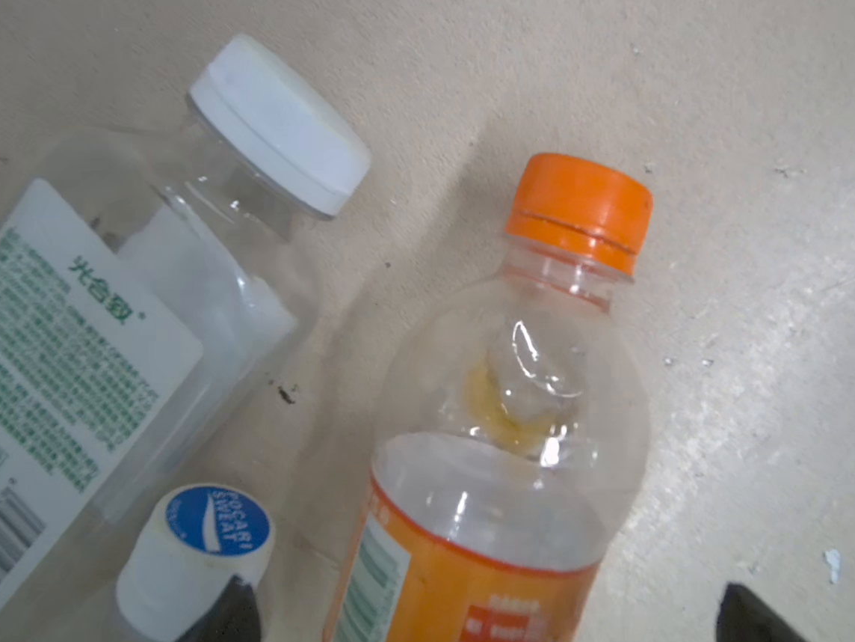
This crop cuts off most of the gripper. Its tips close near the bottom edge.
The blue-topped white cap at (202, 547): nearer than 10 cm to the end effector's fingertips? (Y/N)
Y
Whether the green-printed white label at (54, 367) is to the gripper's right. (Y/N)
N
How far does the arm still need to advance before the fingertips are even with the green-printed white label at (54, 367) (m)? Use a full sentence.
To be level with the green-printed white label at (54, 367), the gripper must still advance 0.039 m.
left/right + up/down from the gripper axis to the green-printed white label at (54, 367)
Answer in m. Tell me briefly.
Move the gripper 0.098 m left and 0.027 m up.
